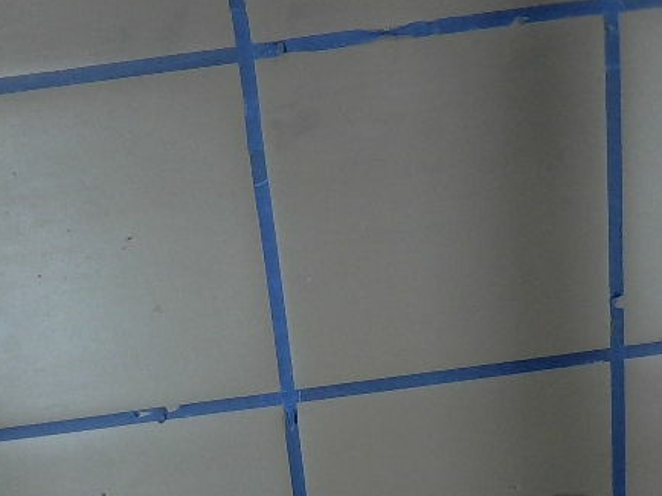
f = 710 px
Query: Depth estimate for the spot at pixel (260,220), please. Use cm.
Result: 47.7
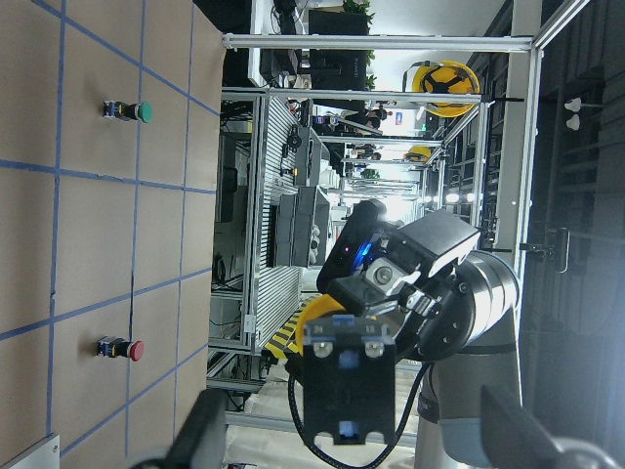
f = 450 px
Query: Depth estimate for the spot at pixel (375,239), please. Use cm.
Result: 34.4
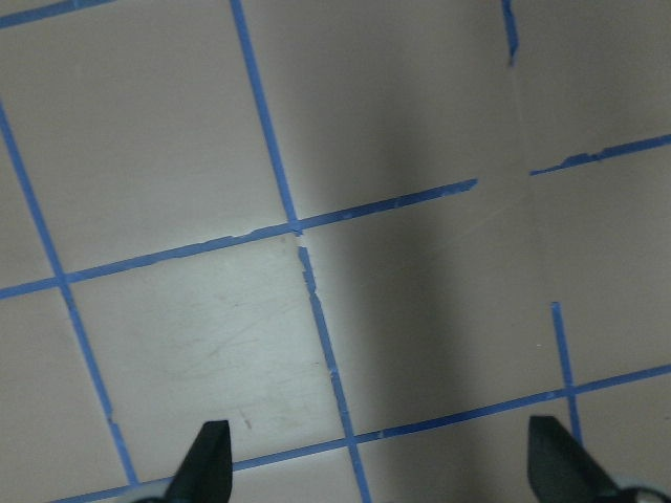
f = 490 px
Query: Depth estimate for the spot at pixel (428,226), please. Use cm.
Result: 48.3
